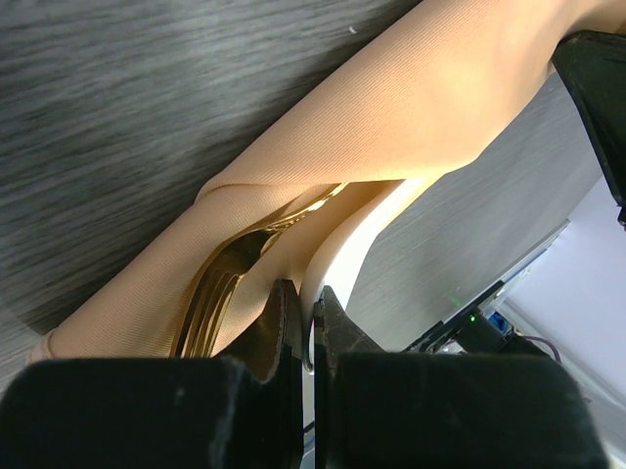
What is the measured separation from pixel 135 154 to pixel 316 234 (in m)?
0.066

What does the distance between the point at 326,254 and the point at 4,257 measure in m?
0.088

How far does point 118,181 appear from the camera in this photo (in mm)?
88

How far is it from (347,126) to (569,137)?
0.298 m

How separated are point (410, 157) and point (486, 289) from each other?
1.897ft

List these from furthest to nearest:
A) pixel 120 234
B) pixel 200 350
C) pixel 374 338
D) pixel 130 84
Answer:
pixel 374 338
pixel 200 350
pixel 120 234
pixel 130 84

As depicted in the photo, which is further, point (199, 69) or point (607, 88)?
point (607, 88)

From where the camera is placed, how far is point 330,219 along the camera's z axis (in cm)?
13.4

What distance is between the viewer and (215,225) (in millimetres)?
105

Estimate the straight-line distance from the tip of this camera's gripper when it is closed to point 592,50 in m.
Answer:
0.154

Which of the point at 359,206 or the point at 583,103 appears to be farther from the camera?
the point at 583,103

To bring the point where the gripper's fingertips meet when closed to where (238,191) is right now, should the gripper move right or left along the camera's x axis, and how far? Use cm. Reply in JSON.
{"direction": "left", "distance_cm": 1.7}

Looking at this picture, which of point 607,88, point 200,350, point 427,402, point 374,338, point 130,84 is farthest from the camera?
point 374,338

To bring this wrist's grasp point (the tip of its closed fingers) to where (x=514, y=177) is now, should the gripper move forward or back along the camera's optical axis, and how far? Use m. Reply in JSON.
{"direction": "forward", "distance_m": 0.144}

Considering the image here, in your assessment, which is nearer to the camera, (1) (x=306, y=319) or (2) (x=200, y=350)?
(1) (x=306, y=319)

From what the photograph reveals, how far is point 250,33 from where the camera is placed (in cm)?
8.4

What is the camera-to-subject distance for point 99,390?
0.032 metres

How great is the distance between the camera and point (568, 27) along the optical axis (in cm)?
15.8

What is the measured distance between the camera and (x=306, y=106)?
0.102 m

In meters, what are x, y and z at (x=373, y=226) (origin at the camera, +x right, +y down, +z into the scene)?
(0.022, -0.004, 0.143)

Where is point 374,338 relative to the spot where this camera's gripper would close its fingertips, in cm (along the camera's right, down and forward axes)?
(6.0, 7.8, 21.4)

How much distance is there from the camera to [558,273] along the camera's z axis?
31.61 inches

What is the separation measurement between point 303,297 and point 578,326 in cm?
90.1

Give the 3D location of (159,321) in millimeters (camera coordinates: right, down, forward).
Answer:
(-45, 25, 111)

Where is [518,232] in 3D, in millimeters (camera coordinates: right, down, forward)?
(249, -6, 463)

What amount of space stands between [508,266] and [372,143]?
0.584 metres

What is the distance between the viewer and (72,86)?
7.0 cm
